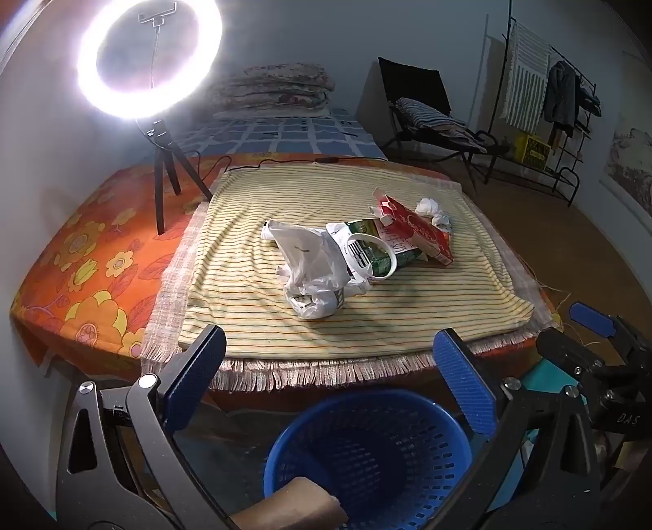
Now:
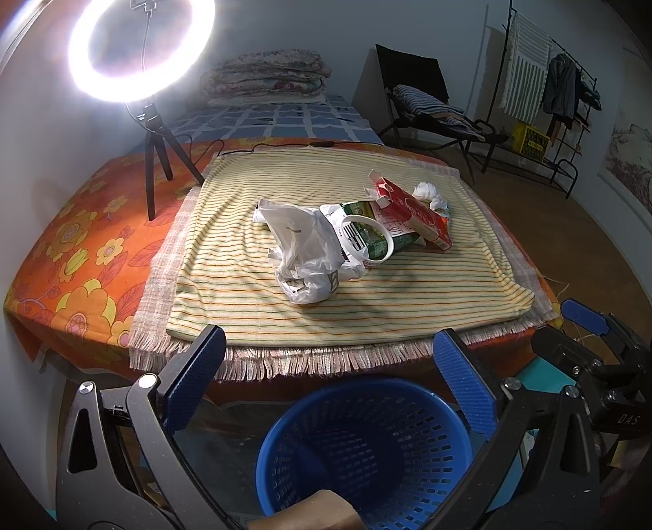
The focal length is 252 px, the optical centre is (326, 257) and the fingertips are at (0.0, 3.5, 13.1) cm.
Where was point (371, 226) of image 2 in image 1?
[375, 244]
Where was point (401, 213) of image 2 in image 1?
[403, 230]
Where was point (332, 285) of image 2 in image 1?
[338, 301]
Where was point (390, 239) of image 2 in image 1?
[394, 256]
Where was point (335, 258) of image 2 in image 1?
[341, 276]
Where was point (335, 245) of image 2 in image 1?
[342, 264]
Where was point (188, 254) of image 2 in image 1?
[198, 269]
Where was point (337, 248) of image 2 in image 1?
[343, 267]
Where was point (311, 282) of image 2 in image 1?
[319, 298]
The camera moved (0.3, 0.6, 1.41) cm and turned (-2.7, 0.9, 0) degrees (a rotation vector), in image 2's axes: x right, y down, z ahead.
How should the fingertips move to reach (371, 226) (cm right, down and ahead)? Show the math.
Match in image 1: (375, 244)
Lens distortion: small
Corrected for the turn = (375, 244) rotated by (2.7, -0.9, 0) degrees = (371, 232)
Shift in y = 232 - 226 = 6 px, too small to triangulate
Depth by eye ≈ 32.3 cm
Right of the camera = (x - centre x) * depth / focal length = (371 - 326) * 32.3 / 252 = 5.8 cm
Down from the camera = (y - centre y) * depth / focal length = (226 - 257) * 32.3 / 252 = -4.0 cm
From the fingertips = (right, down, depth) - fingertips = (5.8, -4.0, 32.3) - (0.0, 3.5, 13.1) = (5.8, -7.5, 19.2) cm
Between the fingers? no
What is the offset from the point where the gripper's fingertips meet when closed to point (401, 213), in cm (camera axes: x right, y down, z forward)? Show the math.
Match in image 1: (403, 230)
Lens distortion: small
Corrected for the turn = (403, 230) rotated by (2.7, -0.9, 0) degrees = (399, 218)
Shift in y = 218 - 213 = 5 px, too small to triangulate
Depth by eye ≈ 31.8 cm
Right of the camera ≈ 9.9 cm
Down from the camera ≈ -5.9 cm
From the fingertips = (right, down, depth) - fingertips = (9.9, -5.9, 31.8) - (0.0, 3.5, 13.1) = (9.9, -9.4, 18.7) cm
Between the fingers? no
